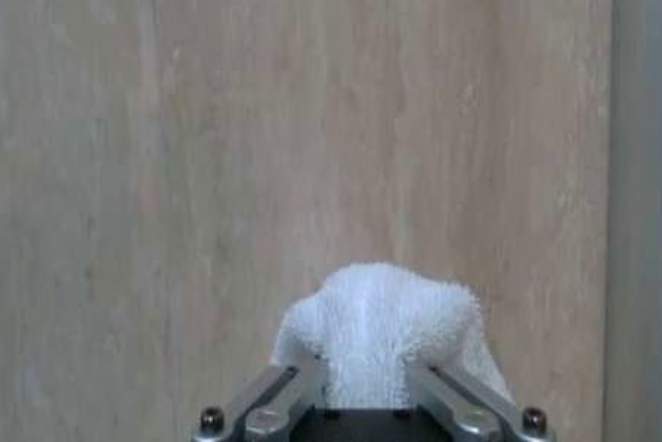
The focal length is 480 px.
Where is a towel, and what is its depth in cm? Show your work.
Pixel: (377, 318)
Edge pixels: (278, 335), (485, 335)
Size in pixels = 485 - 278 = 207 px
True size ~ 7.8 cm
Distance = focal length * true size / size in pixels = 480 * 7.8 / 207 = 18.1 cm
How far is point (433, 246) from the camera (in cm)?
26.0
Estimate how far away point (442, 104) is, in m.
0.256
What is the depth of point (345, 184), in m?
0.249
